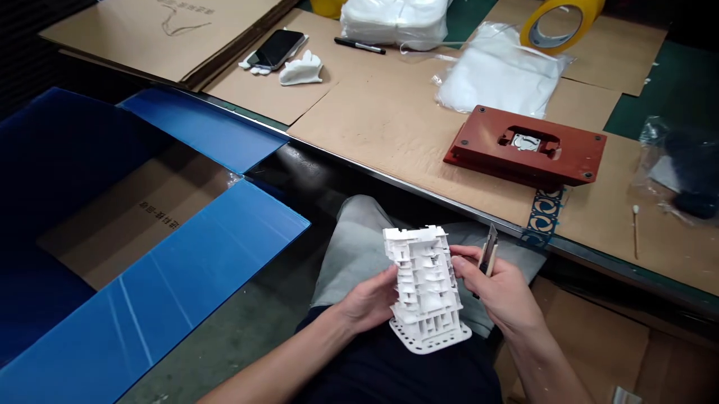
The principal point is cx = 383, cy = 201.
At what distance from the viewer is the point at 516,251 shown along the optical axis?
391mm

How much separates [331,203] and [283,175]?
0.390 metres

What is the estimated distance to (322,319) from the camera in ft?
0.760

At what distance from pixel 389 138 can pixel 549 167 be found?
0.875 feet

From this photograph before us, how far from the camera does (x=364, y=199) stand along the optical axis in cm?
57.5

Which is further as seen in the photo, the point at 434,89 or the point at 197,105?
the point at 197,105

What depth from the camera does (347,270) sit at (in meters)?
0.374

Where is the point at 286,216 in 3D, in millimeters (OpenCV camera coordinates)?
(-167, 34, 312)

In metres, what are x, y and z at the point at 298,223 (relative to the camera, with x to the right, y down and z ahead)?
(-0.140, 0.049, 0.301)

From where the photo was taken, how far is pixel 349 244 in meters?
0.434

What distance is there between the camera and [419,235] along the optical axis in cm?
22.8

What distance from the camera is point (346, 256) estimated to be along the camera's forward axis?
40.6 centimetres

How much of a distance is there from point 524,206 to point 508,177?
0.075 m

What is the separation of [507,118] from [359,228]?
42.0cm

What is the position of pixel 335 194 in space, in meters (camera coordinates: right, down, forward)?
(-0.269, -0.053, 1.020)

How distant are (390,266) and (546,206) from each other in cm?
30.6

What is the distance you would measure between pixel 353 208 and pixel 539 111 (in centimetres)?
51.4

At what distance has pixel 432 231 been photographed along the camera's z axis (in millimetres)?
238

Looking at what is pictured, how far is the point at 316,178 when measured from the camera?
1.054 metres
